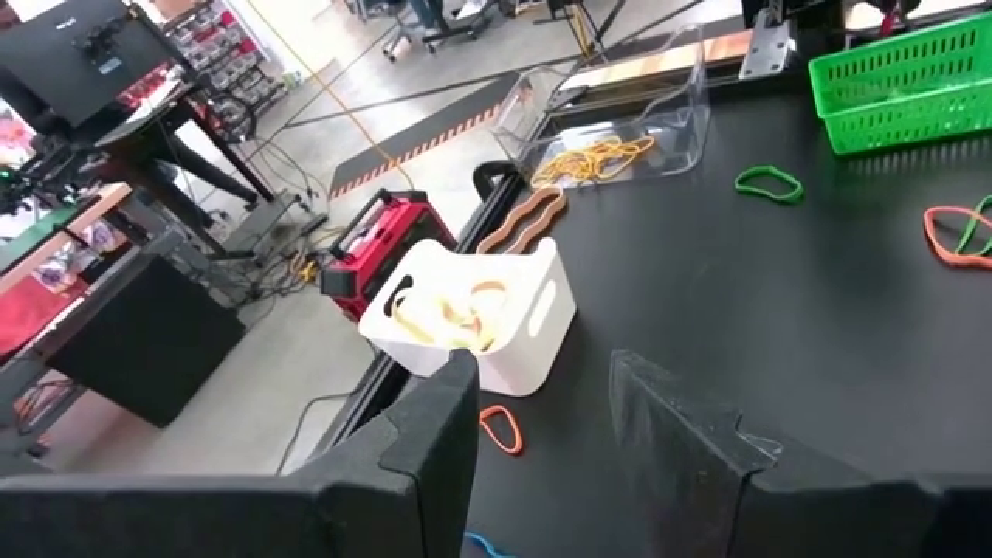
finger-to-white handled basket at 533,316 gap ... 0.331 metres
